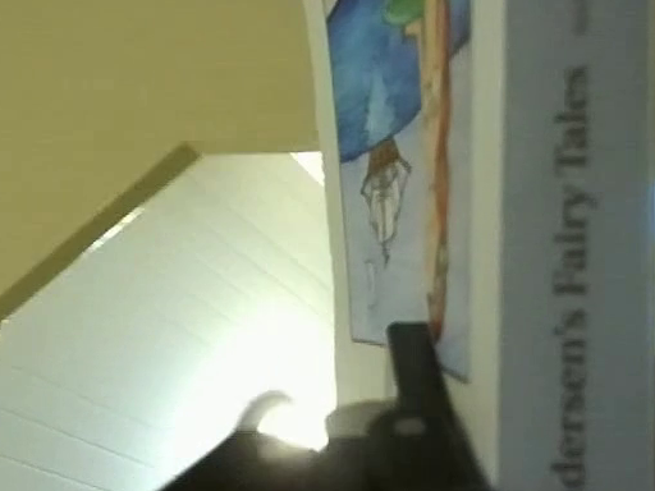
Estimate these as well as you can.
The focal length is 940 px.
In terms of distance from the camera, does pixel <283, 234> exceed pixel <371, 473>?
Yes
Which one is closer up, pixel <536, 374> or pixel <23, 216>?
pixel <536, 374>
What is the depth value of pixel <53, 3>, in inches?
44.4
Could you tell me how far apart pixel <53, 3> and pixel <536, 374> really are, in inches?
44.1
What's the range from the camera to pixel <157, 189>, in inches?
36.6
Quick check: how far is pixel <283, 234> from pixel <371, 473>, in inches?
92.0
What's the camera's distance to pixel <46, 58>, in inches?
42.6
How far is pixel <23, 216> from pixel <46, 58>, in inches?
8.4
